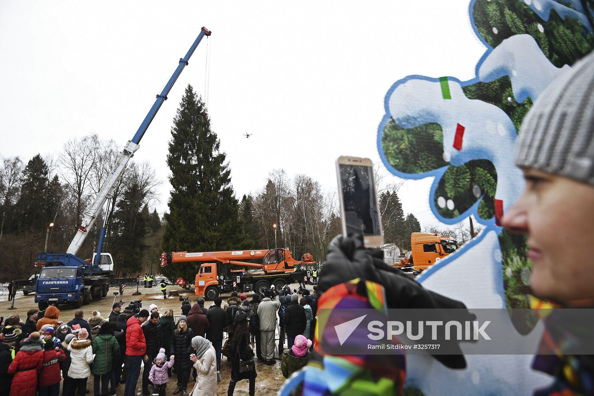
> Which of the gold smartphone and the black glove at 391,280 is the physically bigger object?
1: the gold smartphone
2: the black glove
2
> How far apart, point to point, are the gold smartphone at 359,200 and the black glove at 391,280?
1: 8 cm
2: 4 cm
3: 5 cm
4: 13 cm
4
